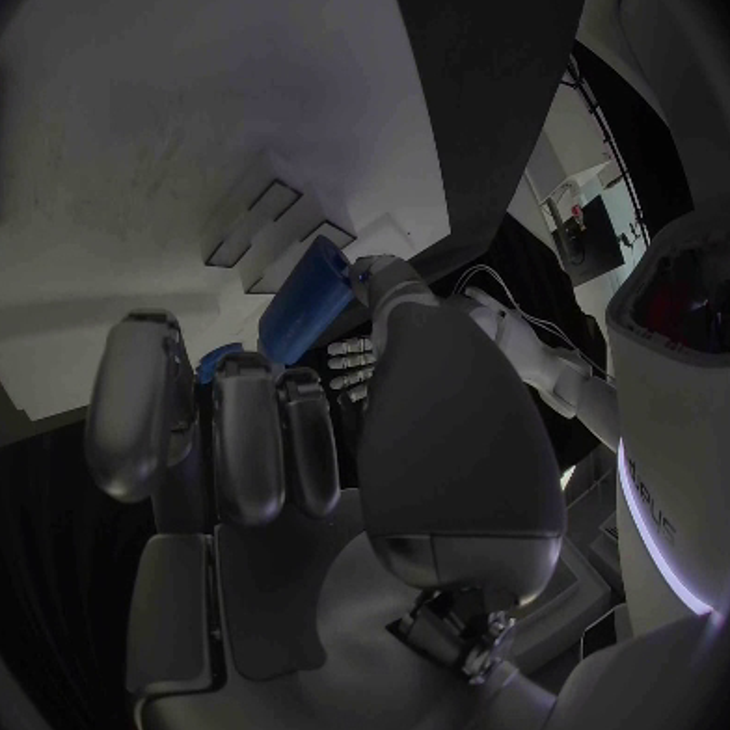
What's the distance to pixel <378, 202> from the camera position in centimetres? Roughly 16.4 cm.
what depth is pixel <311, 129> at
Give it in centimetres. 8.5 cm.
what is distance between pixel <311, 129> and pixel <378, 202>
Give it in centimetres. It comes to 8.6 cm.
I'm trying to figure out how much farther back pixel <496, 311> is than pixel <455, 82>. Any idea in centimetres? Around 37.2 cm, I think.
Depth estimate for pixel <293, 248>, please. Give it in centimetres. Close to 13.2 cm.
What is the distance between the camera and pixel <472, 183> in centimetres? Roughly 20.0 cm from the viewpoint.
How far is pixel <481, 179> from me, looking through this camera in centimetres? Around 20.1 cm.
